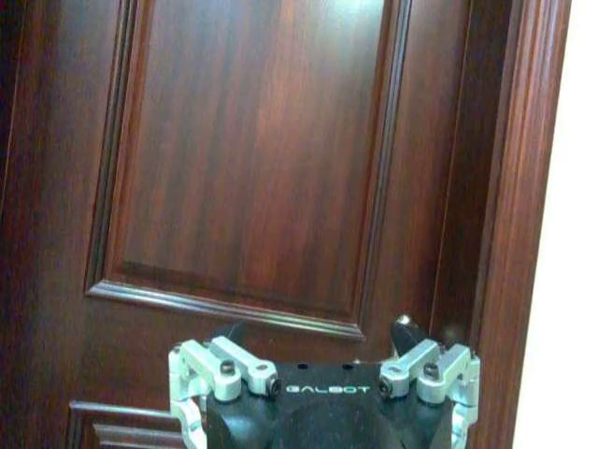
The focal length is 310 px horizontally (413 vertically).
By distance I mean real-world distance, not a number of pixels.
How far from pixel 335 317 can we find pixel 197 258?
0.773ft

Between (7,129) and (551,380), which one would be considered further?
(551,380)

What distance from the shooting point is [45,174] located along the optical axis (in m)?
0.426

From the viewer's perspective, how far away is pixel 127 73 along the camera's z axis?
44.4cm

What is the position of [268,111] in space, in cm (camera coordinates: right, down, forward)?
(-5.7, -13.8, 48.4)

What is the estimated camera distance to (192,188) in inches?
18.35

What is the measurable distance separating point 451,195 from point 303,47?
312 mm

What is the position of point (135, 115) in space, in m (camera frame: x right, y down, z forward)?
(-0.252, -0.124, 0.448)

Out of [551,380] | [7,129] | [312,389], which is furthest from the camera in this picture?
[551,380]

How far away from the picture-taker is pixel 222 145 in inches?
18.61

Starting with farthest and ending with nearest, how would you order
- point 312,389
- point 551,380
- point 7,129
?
point 551,380 → point 7,129 → point 312,389

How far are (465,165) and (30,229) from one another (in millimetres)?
662

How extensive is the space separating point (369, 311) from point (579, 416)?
34.5cm

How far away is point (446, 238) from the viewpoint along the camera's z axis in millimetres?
516

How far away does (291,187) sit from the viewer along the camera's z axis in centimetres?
49.2

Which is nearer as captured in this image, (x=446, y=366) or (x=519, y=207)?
(x=446, y=366)

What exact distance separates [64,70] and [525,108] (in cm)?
66.1

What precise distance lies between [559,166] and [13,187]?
0.797 meters

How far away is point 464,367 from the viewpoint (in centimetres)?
14.8

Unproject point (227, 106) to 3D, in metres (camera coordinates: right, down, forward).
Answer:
(-0.120, -0.142, 0.472)

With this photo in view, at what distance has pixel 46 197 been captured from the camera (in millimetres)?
427

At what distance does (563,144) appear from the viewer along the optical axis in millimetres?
462

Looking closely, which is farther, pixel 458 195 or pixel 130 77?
pixel 458 195
